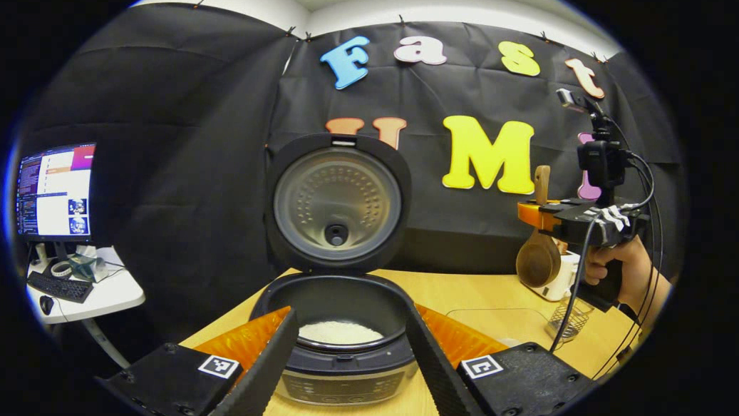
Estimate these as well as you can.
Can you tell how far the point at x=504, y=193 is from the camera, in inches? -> Depth: 26.3 inches.
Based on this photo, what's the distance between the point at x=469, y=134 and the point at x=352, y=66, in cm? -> approx 62.0 centimeters
